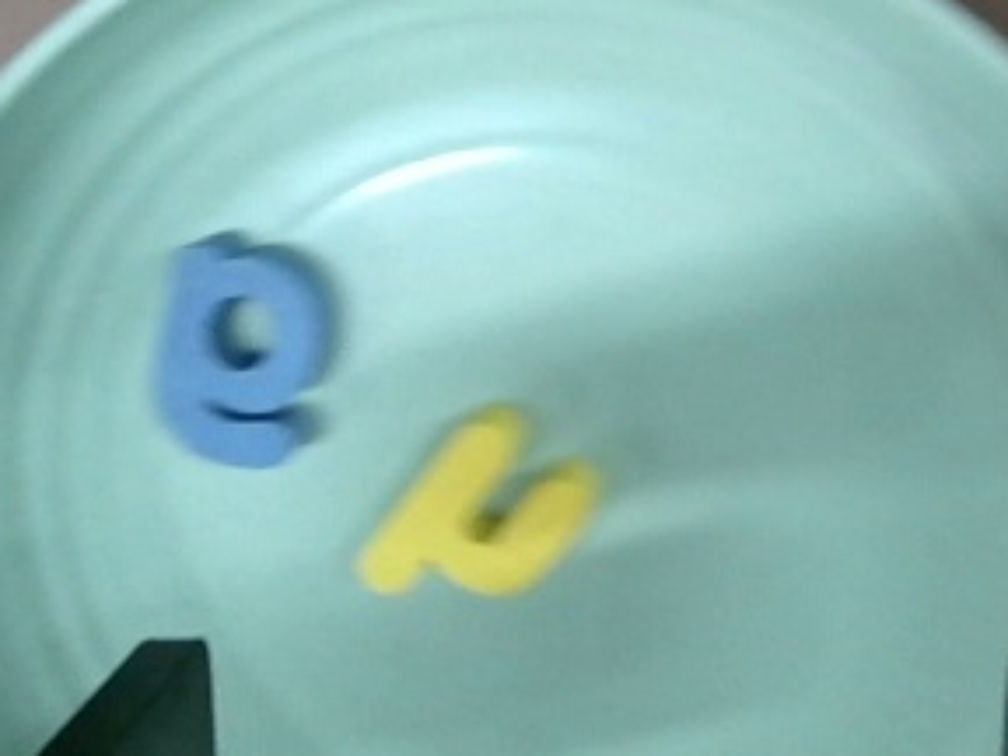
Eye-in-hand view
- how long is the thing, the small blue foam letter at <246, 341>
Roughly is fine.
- around 4 centimetres
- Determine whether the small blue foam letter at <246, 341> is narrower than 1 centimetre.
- Nope.
